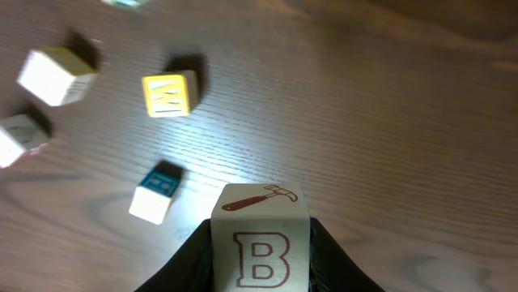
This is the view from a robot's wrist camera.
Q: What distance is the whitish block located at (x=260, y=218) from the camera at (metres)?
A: About 0.080 metres
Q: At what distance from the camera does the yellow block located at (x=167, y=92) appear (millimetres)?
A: About 188 millimetres
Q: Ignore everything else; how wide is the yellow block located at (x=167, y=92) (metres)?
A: About 0.035 metres
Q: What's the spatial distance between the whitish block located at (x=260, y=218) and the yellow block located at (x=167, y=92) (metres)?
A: About 0.139 metres
